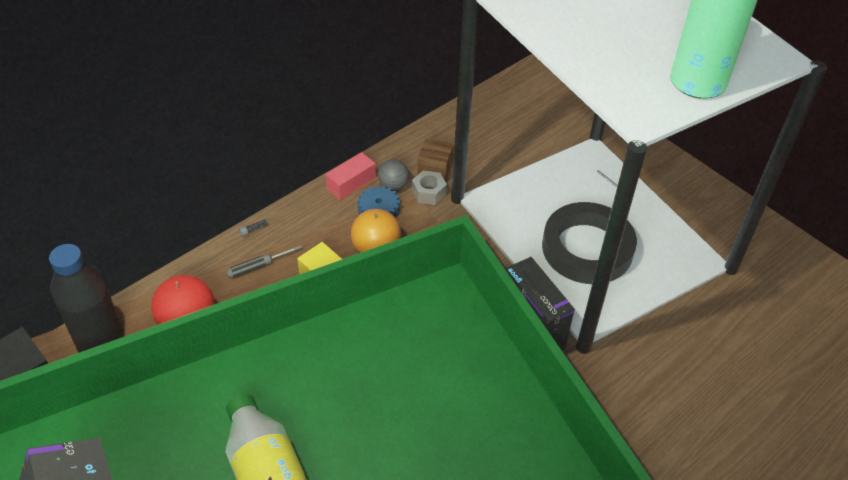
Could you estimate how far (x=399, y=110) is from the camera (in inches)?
88.48

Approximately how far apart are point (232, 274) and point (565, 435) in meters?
0.423

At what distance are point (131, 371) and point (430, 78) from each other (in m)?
1.481

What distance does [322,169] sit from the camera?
6.928 ft

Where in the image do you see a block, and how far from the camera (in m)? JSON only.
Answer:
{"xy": [350, 176], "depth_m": 1.183}

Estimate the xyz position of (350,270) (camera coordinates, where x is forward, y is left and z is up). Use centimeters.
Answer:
(103.7, 8.1, -3.4)

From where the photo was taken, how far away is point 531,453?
3.156 ft

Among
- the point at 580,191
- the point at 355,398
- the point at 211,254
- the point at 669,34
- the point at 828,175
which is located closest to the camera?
the point at 669,34

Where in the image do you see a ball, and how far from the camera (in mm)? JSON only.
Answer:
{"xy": [393, 174], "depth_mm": 1175}

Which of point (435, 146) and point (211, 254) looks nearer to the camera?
point (211, 254)

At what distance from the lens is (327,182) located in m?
1.193

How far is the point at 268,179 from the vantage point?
2088 mm

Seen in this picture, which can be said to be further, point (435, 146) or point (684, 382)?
point (435, 146)

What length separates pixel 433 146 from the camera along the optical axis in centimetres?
120.5

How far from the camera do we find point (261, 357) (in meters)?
1.031

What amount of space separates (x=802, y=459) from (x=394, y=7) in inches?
72.06

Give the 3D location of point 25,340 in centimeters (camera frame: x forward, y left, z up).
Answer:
(97.4, 41.5, -10.5)

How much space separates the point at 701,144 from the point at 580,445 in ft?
4.556

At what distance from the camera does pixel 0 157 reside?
211.4 cm
